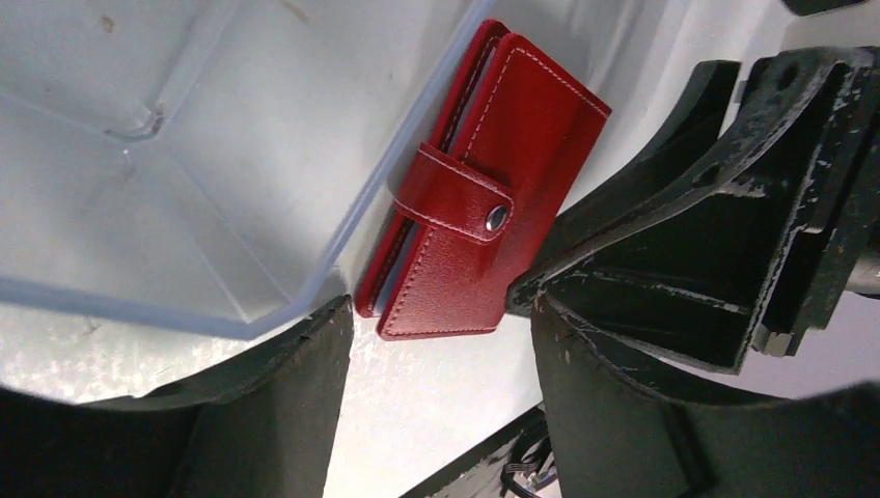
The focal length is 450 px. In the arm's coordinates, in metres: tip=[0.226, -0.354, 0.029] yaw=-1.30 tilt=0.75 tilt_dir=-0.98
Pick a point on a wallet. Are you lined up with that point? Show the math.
Wallet: at (493, 171)
Going straight down, the gripper lands at: (417, 289)
Gap right in the picture ≈ 0.032 m
Gap up in the picture ≈ 0.036 m
Picture right, in the arm's axes = (cos(yaw), sin(yaw)) = (cos(-1.30), sin(-1.30)) = (0.267, -0.964)
Picture up, in the arm's axes = (-sin(yaw), cos(yaw)) = (0.964, 0.267)
Move = gap right × picture right + gap up × picture up = 0.032 × (0.267, -0.964) + 0.036 × (0.964, 0.267) = (0.043, -0.021) m
Goal = tip + move = (0.226, -0.354) + (0.043, -0.021) = (0.269, -0.375) m
Length of the move = √(0.043² + (-0.021)²) = 0.048 m
Lined up (within 0.02 m)? 0.048 ≥ 0.02, so no
